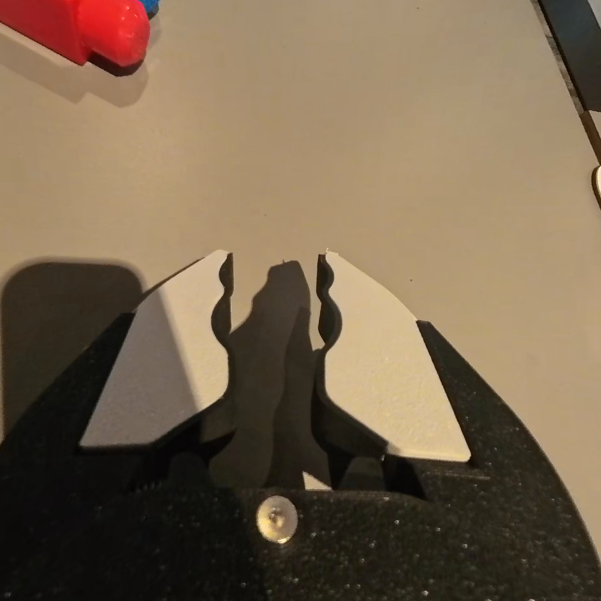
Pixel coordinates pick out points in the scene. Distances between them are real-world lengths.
Could you work out the distance between point x=32, y=413 and point x=214, y=163? Reply in plain English.
Point x=32, y=413 and point x=214, y=163 sit about 13.2cm from each other.

For this image, determine the depth of point x=214, y=163. Reply in plain English.
The camera's distance to point x=214, y=163 comes out to 16.1cm.

Looking from the camera, how much further away is point x=331, y=81 than point x=132, y=335? Reply in plain English.
How much farther point x=331, y=81 is than point x=132, y=335 from the camera: 12.3cm.

Distance of point x=32, y=413 from the lens? Reply in plain English.
Relative to the camera, point x=32, y=413 sits at a depth of 6.4cm.

Would you say point x=197, y=405 sits under 10cm away from the camera? Yes or no?
yes

